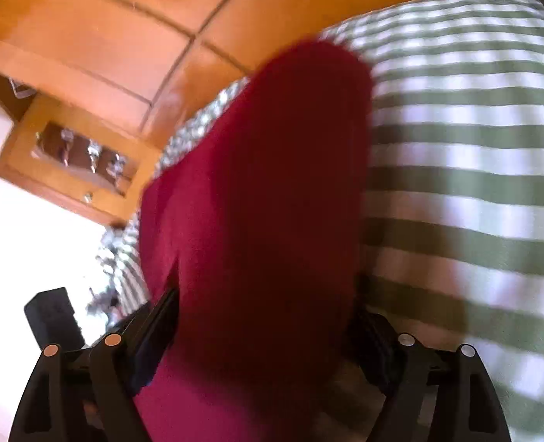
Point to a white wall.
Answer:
(7, 262)

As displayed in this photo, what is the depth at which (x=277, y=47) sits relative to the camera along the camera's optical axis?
0.35 m

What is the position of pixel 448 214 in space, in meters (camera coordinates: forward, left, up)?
(0.080, -0.073, 0.003)

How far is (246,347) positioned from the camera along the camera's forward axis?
0.09 m

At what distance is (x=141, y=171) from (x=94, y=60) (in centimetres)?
186.8

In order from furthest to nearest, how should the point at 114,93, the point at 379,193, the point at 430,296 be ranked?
1. the point at 114,93
2. the point at 379,193
3. the point at 430,296

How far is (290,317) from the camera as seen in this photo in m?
0.09

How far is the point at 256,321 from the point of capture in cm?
9.0

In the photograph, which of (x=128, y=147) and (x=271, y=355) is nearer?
(x=271, y=355)

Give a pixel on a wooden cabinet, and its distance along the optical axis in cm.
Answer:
(77, 157), 181.1 cm

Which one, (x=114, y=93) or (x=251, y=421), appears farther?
(x=114, y=93)

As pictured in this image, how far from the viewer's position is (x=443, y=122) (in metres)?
0.09

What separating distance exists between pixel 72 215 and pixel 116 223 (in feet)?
1.74

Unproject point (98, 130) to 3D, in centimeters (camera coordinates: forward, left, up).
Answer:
(180.0, 171.3, 92.7)

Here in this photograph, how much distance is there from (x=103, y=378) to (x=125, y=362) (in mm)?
15

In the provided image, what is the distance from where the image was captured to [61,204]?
171.2cm

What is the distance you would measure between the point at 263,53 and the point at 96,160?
2374 mm

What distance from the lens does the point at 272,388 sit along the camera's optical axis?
0.09 m

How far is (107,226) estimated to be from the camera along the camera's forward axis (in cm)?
198.6
